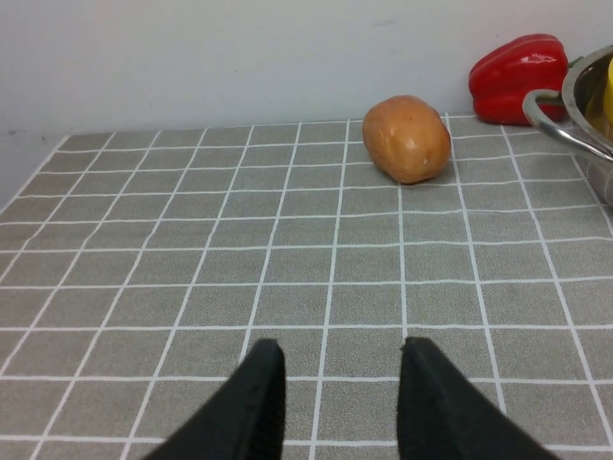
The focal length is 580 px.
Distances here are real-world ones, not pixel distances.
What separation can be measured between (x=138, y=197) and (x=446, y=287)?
0.261 m

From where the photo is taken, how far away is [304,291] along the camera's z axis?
360mm

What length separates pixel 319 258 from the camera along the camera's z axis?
385mm

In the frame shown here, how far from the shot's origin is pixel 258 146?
1.727 ft

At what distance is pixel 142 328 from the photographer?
34.5 centimetres

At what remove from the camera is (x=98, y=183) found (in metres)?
0.496

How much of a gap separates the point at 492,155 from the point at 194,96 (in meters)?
0.288

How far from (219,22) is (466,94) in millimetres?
240

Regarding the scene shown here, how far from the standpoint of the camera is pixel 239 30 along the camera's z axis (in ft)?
1.732

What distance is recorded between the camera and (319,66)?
544mm

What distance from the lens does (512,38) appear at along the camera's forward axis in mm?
517

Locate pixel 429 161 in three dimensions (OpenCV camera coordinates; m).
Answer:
(0.091, -0.051, 0.426)

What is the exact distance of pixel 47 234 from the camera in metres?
0.439

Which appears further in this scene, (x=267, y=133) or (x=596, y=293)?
(x=267, y=133)

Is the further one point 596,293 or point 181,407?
point 596,293

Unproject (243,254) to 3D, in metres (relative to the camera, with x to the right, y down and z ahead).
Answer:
(-0.043, 0.017, 0.397)

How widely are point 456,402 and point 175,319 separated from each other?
282mm

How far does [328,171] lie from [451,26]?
17.7 centimetres

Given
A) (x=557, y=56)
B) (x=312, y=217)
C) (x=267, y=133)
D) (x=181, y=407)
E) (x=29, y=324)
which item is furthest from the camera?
(x=267, y=133)

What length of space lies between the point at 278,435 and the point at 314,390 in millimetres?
197

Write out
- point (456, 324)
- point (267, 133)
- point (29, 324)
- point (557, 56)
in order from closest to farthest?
point (456, 324) → point (29, 324) → point (557, 56) → point (267, 133)

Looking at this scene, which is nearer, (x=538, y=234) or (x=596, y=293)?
(x=596, y=293)

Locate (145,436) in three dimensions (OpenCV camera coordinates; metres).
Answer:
(-0.078, 0.100, 0.283)
